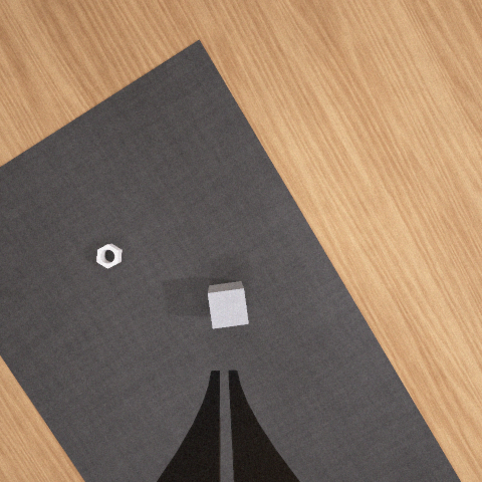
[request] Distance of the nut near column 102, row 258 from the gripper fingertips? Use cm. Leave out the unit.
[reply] 13.9
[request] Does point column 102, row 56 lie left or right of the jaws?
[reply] left
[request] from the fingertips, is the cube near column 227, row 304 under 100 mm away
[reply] yes
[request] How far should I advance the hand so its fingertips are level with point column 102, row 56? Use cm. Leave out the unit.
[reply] 9.8
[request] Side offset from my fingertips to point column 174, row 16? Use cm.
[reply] left: 3.7
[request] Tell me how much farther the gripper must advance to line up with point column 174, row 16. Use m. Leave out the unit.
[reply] 0.098
